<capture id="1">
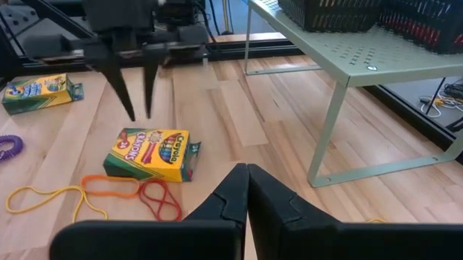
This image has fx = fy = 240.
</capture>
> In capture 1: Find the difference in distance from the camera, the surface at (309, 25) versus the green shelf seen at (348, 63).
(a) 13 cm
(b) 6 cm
(b) 6 cm
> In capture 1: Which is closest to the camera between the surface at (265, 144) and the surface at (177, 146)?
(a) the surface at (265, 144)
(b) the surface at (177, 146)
(b) the surface at (177, 146)
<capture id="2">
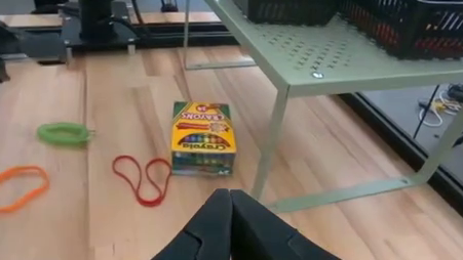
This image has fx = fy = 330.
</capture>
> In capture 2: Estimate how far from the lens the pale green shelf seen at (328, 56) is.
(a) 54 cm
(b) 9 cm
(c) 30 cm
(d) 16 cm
(c) 30 cm
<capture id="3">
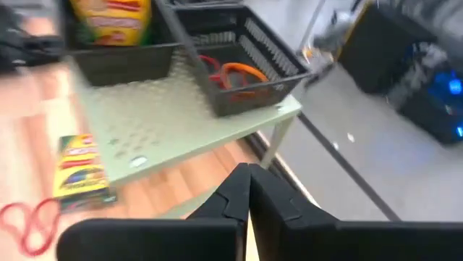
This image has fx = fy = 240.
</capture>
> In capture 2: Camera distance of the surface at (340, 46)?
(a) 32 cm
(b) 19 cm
(a) 32 cm
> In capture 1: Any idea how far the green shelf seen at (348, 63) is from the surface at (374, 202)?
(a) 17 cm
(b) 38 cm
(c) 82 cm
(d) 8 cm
(a) 17 cm
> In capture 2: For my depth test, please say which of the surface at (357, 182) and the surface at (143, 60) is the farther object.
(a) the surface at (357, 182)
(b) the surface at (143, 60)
(b) the surface at (143, 60)
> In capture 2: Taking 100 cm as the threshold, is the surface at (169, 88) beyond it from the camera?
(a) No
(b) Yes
(a) No
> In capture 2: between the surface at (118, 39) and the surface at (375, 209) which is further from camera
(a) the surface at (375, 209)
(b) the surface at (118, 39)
(b) the surface at (118, 39)
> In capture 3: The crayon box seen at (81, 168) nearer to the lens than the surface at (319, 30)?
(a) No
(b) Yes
(b) Yes
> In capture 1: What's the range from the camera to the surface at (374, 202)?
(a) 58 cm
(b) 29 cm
(b) 29 cm
